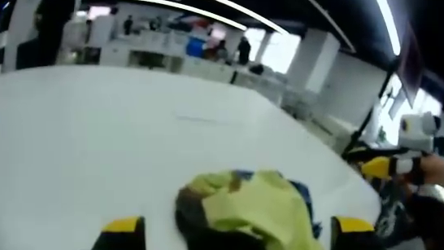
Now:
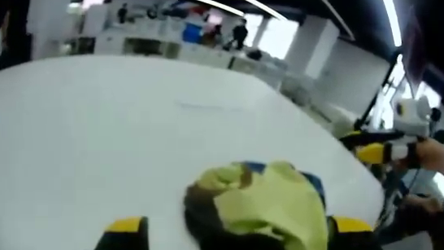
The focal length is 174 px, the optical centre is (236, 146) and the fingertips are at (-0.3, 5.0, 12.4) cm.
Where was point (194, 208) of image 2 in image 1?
[184, 209]
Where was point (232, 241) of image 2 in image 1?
[217, 241]
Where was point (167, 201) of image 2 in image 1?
[159, 202]
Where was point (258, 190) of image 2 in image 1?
[245, 194]
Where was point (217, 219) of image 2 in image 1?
[205, 220]
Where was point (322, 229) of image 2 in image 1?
[306, 234]
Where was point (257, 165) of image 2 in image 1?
[246, 173]
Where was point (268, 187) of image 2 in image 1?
[255, 193]
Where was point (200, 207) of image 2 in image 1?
[189, 208]
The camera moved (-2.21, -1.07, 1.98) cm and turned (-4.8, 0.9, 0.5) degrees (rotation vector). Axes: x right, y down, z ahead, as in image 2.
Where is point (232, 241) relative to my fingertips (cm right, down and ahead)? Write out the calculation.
Same point in image 1: (217, 241)
Lens distortion: large, but it mostly cancels out here
Without the rotation = (217, 241) rotated by (4.8, -0.9, -0.5) degrees = (216, 223)
Disparity in y = 223 − 241 = -18 px
Pixels from centre = 223 − 146 = 77 px
Depth = (focal length × move down − pixels from centre × move ahead) / disparity = (174 × (-1.07) − 77 × 1.98) / (-18) = (-186.18 − 152.46) / (-18) = -338.64 / (-18) = 18.8 cm
Right of the camera ≈ -0.5 cm
Down from the camera ≈ 11.6 cm
From the fingertips = (right, down, depth) − fingertips = (-0.5, 11.6, 18.8) − (-0.3, 5.0, 12.4) = (-0.2, 6.6, 6.4) cm
Would the fingertips close on that exact spot? no
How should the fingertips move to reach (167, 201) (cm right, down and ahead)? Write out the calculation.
Same point in image 1: (159, 202)
Lens distortion: too large to triangulate
Depth ≈ 23.1 cm
Right of the camera ≈ -10.2 cm
Down from the camera ≈ 8.1 cm
From the fingertips = (right, down, depth) − fingertips = (-10.2, 8.1, 23.1) − (-0.3, 5.0, 12.4) = (-9.9, 3.1, 10.7) cm
Would the fingertips close on that exact spot? no
